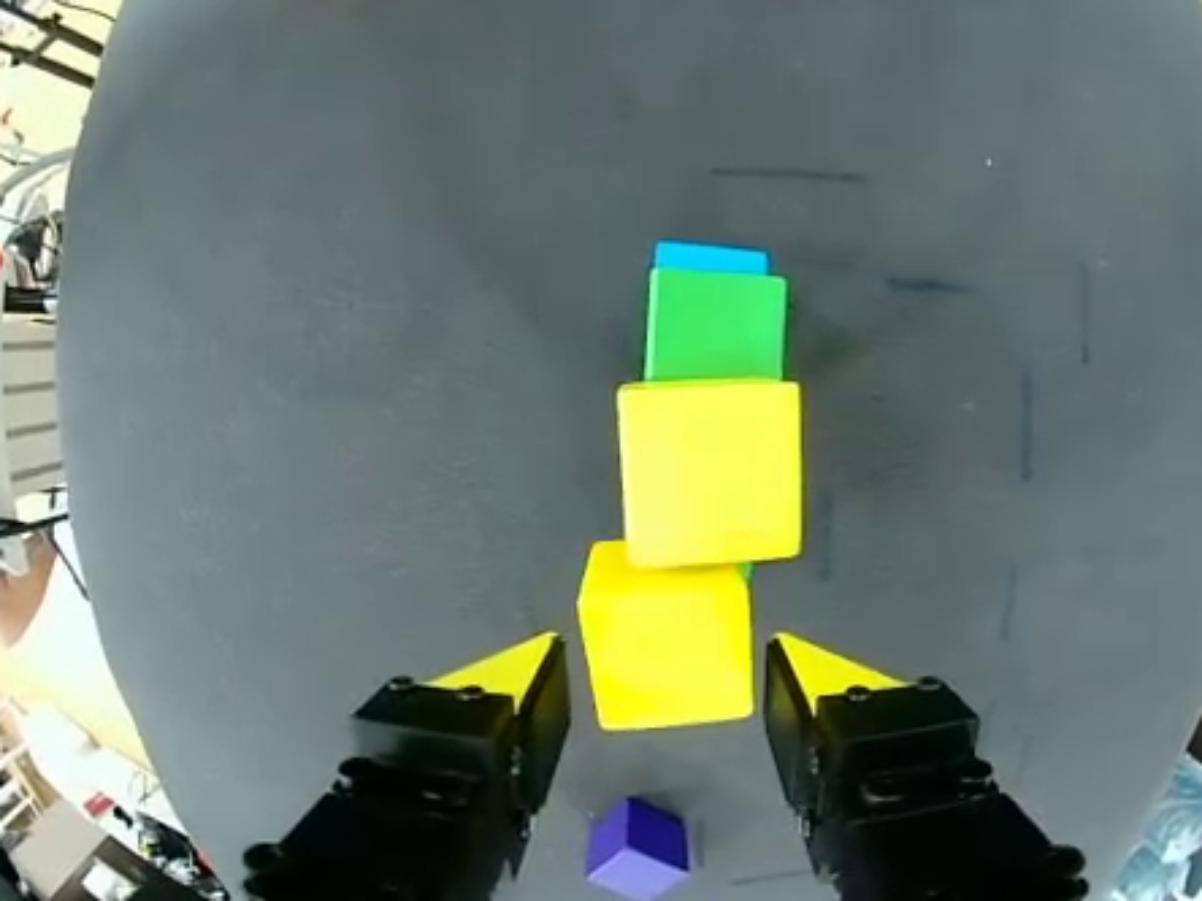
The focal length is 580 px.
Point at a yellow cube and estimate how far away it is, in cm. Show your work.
Pixel: (664, 631)
Edges: (580, 635), (751, 635)
Apparent size = 751 - 580 = 171 px
Physical size ≈ 3.0 cm
Depth = focal length · physical size / apparent size = 580 · 3.0 / 171 = 10.2 cm
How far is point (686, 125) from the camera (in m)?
0.167
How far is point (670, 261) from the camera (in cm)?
14.4
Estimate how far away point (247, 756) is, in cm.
19.1
